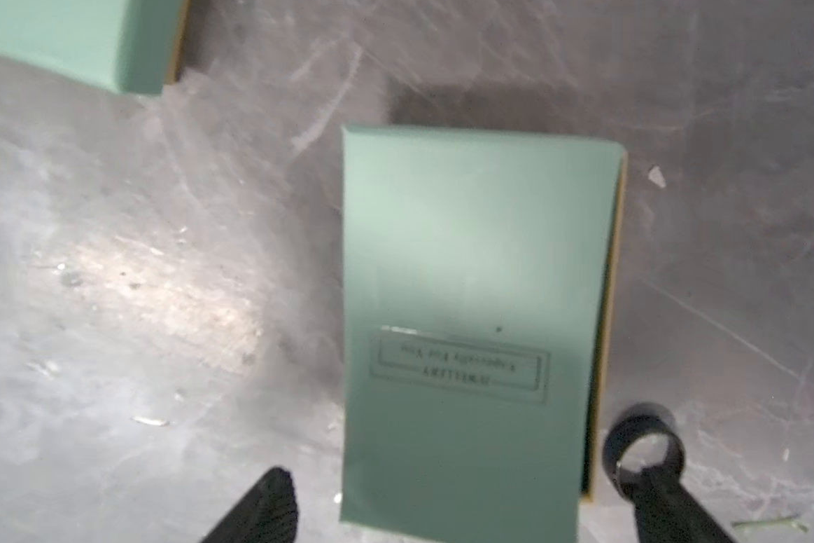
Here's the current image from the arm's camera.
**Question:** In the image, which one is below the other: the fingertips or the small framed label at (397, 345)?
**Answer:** the fingertips

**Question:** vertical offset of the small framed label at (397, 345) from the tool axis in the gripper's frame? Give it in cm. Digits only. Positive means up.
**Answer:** +2.8

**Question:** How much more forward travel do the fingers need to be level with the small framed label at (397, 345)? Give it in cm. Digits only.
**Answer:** 0.9

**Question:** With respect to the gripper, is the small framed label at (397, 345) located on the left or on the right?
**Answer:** left

